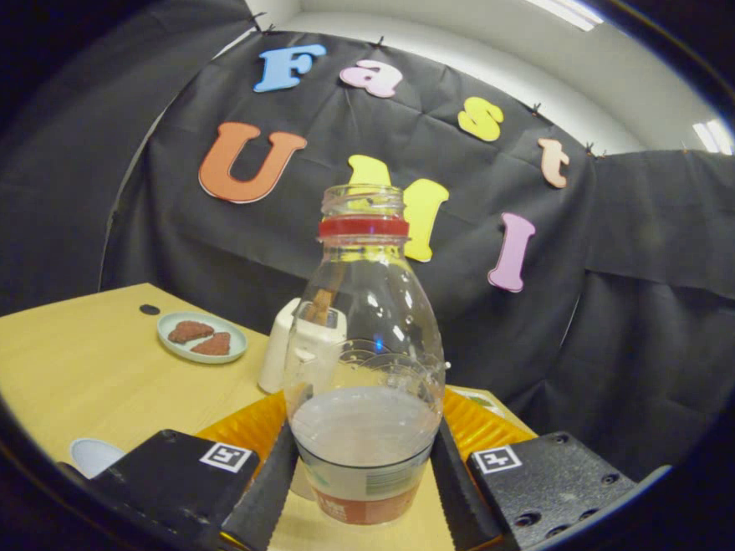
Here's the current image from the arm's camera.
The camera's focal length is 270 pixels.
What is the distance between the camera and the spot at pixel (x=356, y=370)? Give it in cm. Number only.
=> 7.7
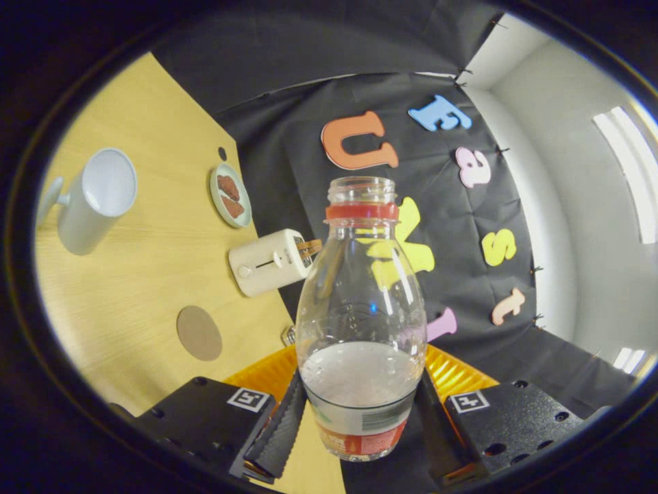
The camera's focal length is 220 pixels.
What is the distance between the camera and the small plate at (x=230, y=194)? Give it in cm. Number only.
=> 59.7
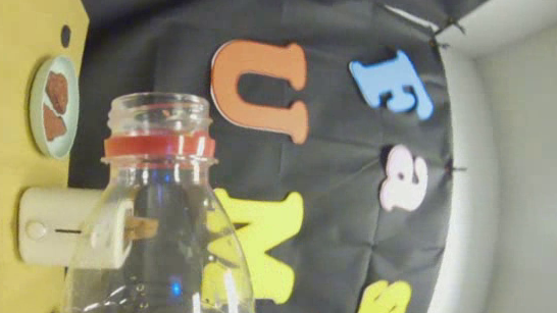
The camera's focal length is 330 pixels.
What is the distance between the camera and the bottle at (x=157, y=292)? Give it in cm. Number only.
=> 7.1
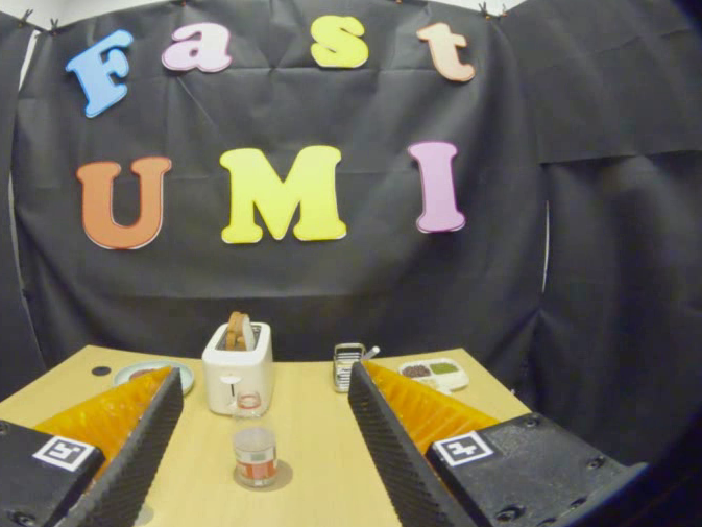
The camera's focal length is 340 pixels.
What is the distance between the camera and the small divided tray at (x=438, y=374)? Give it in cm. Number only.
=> 78.6
